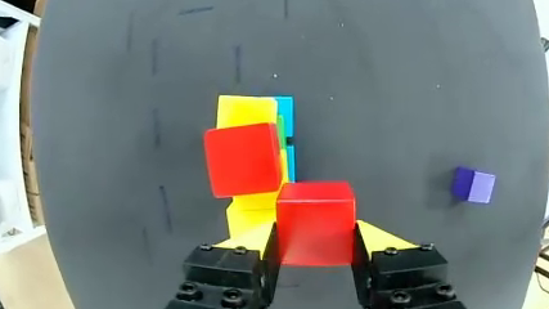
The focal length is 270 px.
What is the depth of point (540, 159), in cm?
25.7
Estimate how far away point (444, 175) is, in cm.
24.3
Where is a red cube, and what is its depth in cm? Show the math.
Position in the image: (316, 223)
Endpoints: (276, 226), (356, 223)
Size in the image = √((356 − 276)² + (226 − 223)²) = 80 px
True size ≈ 3.2 cm
Distance from the camera = focal length × true size / size in the image = 270 × 3.2 / 80 = 10.8 cm
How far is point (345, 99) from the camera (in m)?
0.23
